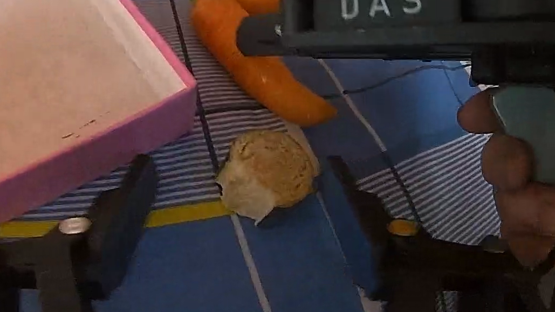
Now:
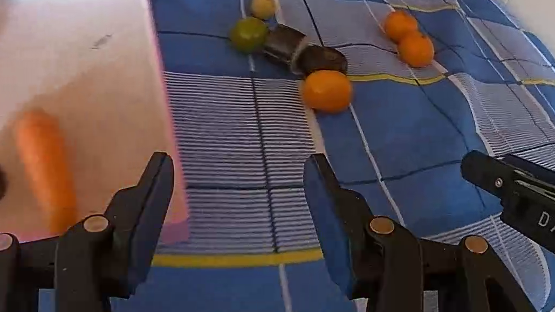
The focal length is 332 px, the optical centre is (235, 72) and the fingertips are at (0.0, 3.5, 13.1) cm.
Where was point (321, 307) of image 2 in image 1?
[298, 275]
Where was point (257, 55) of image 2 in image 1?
out of view
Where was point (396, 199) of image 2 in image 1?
[365, 115]
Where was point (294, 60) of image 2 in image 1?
out of view
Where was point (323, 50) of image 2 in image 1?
out of view
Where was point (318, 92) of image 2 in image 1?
out of view
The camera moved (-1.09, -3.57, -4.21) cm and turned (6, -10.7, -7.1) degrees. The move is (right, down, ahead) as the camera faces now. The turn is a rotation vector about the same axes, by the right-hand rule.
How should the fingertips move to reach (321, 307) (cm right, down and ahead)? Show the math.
Same point in image 1: (298, 275)
Lens distortion: too large to triangulate
Depth by eye ~ 13.7 cm
Right of the camera ~ 4.5 cm
Down from the camera ~ 12.3 cm
From the fingertips = (right, down, depth) - fingertips = (4.5, 12.3, 13.7) - (0.0, 3.5, 13.1) = (4.5, 8.8, 0.6) cm
Between the fingers? no
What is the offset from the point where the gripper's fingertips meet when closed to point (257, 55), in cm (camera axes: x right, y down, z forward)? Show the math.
Same point in image 1: out of view, so can't triangulate
Depth by eye ~ 29.9 cm
Right of the camera = (x - centre x) * depth / focal length = (257 - 235) * 29.9 / 332 = 2.0 cm
Down from the camera = (y - centre y) * depth / focal length = (55 - 72) * 29.9 / 332 = -1.5 cm
From the fingertips = (right, down, depth) - fingertips = (2.0, -1.5, 29.9) - (0.0, 3.5, 13.1) = (2.0, -5.0, 16.8) cm
Between the fingers? no
